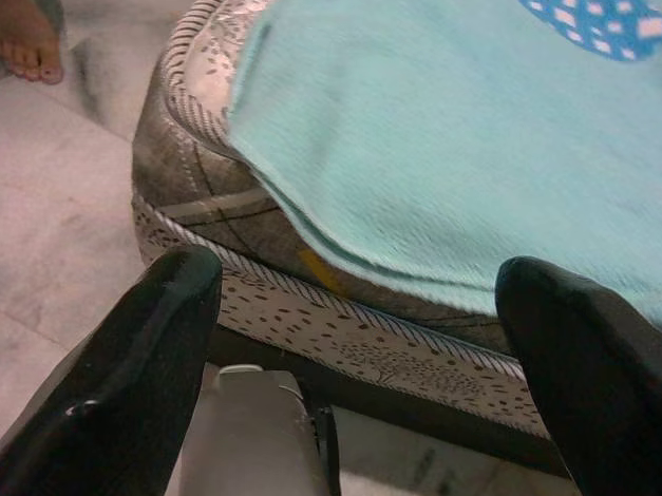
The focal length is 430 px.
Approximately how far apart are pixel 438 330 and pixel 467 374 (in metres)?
0.05

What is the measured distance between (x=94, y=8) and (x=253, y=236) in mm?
852

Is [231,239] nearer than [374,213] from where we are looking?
No

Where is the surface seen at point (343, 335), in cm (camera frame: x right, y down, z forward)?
(0.7, 4.8, 23.6)

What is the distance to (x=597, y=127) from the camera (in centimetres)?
22.1

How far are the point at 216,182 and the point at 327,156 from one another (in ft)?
0.18

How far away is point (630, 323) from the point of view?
0.07m

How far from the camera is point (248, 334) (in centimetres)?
29.6

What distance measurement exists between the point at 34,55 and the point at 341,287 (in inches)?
29.69

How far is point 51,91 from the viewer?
0.69 meters

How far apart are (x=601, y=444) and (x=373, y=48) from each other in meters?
0.19

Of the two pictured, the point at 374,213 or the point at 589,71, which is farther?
the point at 589,71

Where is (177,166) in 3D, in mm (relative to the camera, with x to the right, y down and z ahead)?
(-69, -37, 192)

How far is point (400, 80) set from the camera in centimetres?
19.8

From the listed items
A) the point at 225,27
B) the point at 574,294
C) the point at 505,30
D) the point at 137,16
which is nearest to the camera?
the point at 574,294

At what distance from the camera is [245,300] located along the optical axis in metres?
0.24

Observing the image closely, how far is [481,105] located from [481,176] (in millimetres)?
46

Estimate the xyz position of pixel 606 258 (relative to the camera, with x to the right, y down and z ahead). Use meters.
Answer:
(0.116, 0.004, 0.177)

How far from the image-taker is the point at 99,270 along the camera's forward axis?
1.817 feet

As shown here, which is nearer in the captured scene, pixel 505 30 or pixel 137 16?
pixel 505 30

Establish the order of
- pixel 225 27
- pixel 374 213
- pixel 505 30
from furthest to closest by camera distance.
pixel 505 30 → pixel 225 27 → pixel 374 213

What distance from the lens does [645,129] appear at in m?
0.23

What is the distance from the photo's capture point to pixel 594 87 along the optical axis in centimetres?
24.1
